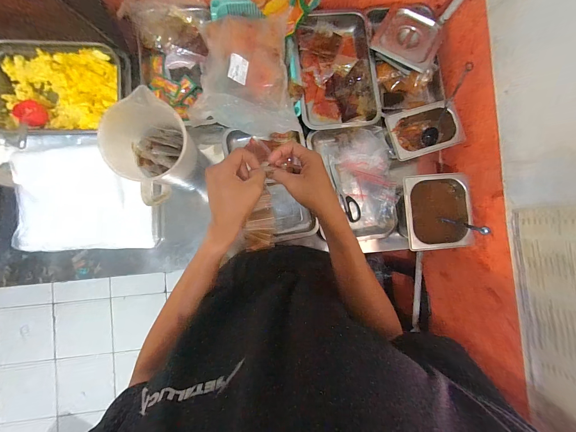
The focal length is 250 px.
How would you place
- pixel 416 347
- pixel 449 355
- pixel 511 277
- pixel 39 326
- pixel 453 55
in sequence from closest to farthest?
pixel 511 277, pixel 453 55, pixel 449 355, pixel 416 347, pixel 39 326

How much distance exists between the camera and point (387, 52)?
63.1cm

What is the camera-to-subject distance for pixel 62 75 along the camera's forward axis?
566mm

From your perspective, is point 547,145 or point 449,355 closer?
point 547,145

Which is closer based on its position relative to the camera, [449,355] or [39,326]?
[449,355]

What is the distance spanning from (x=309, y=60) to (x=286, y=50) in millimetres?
70

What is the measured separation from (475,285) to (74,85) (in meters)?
1.075

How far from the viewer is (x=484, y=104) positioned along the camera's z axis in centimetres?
58.0

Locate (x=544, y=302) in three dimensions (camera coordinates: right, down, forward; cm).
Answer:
(49.0, 16.4, 48.6)

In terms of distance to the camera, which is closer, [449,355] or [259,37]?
[259,37]

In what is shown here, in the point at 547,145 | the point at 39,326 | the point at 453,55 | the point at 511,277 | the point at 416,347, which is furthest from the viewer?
the point at 39,326

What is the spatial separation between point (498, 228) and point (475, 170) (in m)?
0.147

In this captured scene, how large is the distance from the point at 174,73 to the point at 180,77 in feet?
0.047

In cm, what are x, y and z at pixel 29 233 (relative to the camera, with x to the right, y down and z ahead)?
(-59.7, 4.1, 58.8)

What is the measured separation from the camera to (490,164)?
576mm

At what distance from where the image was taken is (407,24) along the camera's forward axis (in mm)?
648

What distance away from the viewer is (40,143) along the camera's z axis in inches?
22.41

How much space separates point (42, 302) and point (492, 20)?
2069 millimetres

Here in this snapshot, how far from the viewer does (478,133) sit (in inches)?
23.65

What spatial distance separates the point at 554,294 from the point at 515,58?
0.459 metres

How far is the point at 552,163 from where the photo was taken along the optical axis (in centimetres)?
44.9

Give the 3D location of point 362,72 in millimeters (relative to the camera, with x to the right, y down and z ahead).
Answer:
(191, -367, 650)

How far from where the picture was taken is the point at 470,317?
670mm
